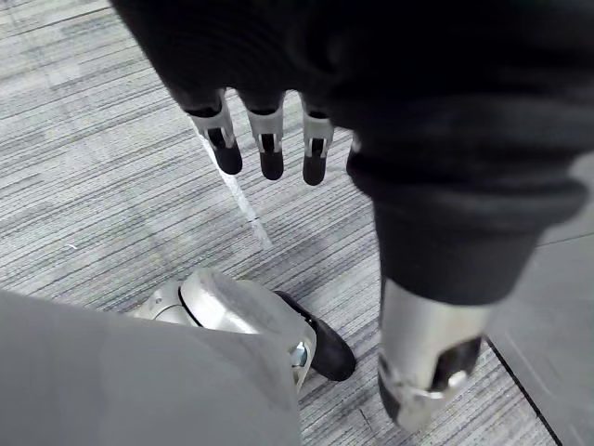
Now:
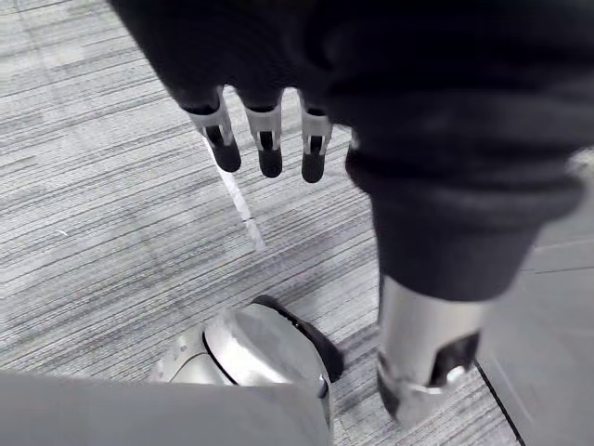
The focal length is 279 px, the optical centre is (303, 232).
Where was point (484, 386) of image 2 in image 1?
[499, 365]
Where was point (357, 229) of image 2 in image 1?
[361, 222]
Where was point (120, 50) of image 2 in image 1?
[115, 65]
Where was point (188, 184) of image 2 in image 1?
[192, 190]
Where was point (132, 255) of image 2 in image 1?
[142, 263]
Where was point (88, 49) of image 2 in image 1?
[84, 66]
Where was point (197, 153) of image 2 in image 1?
[198, 159]
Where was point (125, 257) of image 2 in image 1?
[136, 266]
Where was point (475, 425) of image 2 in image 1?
[495, 405]
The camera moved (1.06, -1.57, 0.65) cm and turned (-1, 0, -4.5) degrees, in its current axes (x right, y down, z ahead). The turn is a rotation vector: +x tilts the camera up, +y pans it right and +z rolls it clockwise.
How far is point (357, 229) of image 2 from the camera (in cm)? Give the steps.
Match in image 1: (361, 222)
Lens distortion: small
Without the rotation = (361, 222) rotated by (1, 0, 4.5) degrees = (362, 222)
Parallax in y = 222 - 229 = -7 px, too small to triangulate
Depth by eye ~ 52.9 cm
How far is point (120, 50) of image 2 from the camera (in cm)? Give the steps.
Match in image 1: (115, 65)
Lens distortion: small
Without the rotation = (115, 65) rotated by (1, 0, 4.5) degrees = (127, 44)
Parallax in x = 127 - 120 = 7 px, too small to triangulate
Depth by eye ~ 54.9 cm
